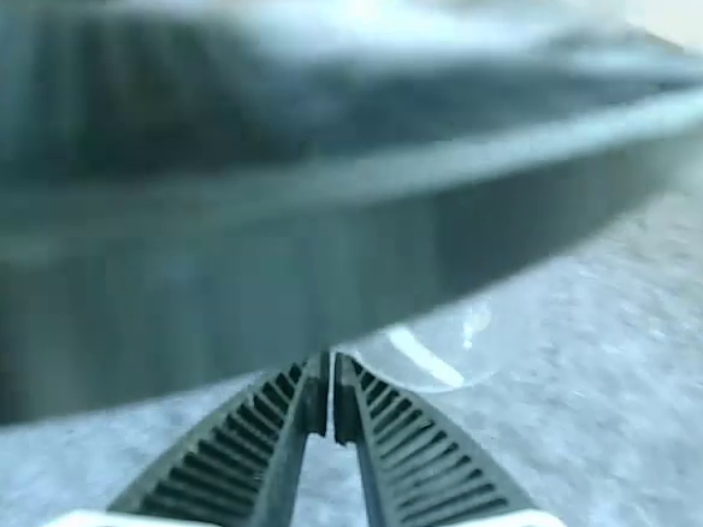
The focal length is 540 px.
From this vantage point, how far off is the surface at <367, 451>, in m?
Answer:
Maybe 0.094m.
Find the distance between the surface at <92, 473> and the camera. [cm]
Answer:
About 19.3cm.
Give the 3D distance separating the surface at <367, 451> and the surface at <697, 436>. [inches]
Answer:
About 7.4in, straight-line.
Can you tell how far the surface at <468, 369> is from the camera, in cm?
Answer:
Estimated at 22.8cm.
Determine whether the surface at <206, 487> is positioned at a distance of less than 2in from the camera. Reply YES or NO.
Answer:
NO.
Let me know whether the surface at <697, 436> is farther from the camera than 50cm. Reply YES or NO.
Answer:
NO.
